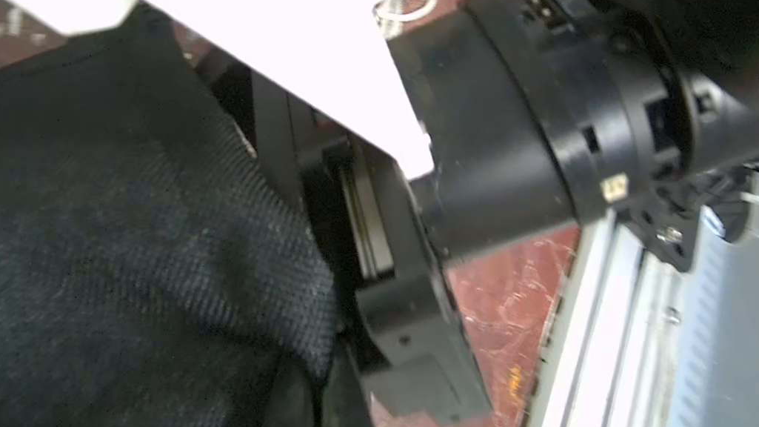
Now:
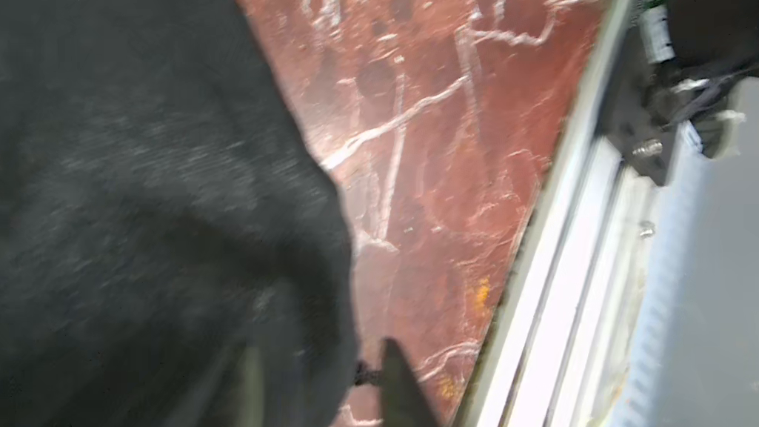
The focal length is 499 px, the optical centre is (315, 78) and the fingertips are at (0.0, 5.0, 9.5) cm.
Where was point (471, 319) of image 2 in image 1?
[504, 409]
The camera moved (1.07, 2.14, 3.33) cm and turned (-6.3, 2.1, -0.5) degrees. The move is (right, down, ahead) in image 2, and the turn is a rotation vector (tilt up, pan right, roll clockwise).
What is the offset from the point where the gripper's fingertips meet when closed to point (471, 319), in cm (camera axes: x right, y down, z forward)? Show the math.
Same point in image 1: (504, 409)
Lens distortion: small, but non-square pixels can throw off triangulation
Depth by eye: about 25.4 cm
Right of the camera: about 7.9 cm
Down from the camera: about 11.5 cm
Offset = (right, down, depth) - fingertips = (7.9, 11.5, 25.4) - (0.0, 5.0, 9.5) = (7.9, 6.5, 15.9) cm
Would the fingertips close on that exact spot? no
